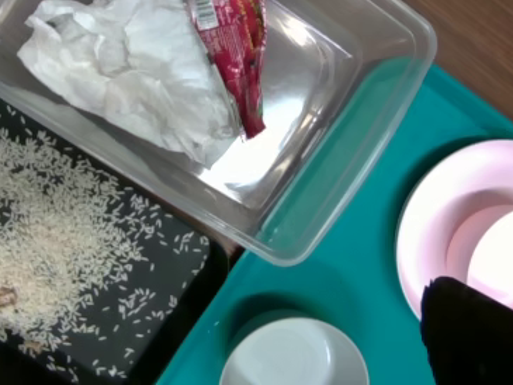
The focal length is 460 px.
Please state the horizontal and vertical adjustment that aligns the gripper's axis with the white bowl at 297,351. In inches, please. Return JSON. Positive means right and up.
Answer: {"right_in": 3.1, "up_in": -10.7}
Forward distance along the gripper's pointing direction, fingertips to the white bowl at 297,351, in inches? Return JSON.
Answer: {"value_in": 7.9}
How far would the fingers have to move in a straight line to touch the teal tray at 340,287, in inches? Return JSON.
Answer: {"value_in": 13.5}
